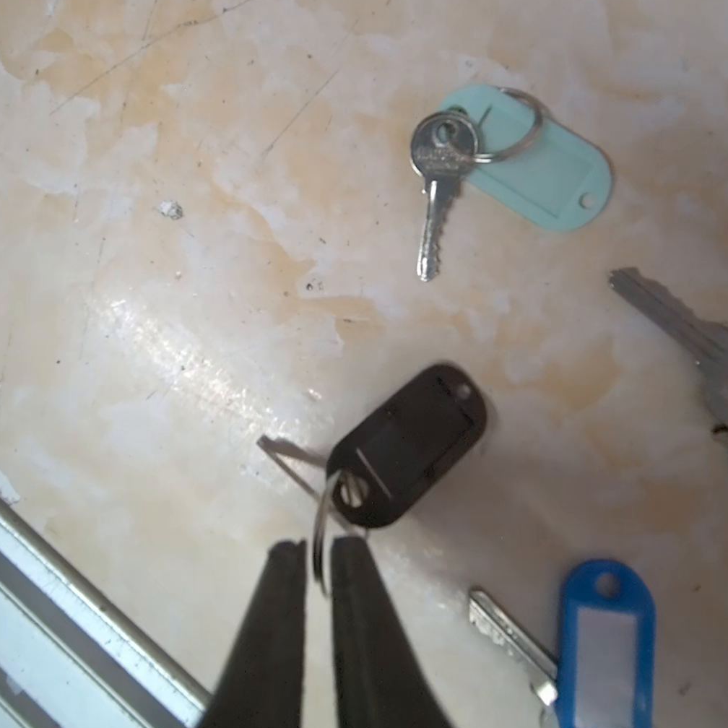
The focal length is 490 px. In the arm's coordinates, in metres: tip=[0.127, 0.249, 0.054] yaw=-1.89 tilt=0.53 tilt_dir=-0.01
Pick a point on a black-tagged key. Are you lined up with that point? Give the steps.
Black-tagged key: pixel (397, 452)
Where the gripper would land: (338, 512)
Gap right in the picture ≈ 0.016 m
Gap up in the picture ≈ 0.015 m
Picture right, in the arm's axes = (cos(yaw), sin(yaw)) = (cos(-1.89), sin(-1.89)) = (-0.314, -0.949)
Picture up, in the arm's axes = (-sin(yaw), cos(yaw)) = (0.949, -0.314)
Move = gap right · picture right + gap up · picture up = 0.016 · (-0.314, -0.949) + 0.015 · (0.949, -0.314) = (0.009, -0.020) m
New position = tip + move = (0.127, 0.249) + (0.009, -0.020) = (0.136, 0.229) m
Distance to move = √(0.009² + (-0.020)²) = 0.022 m
Lined up (within 0.02 m)? 0.022 ≥ 0.02, so no
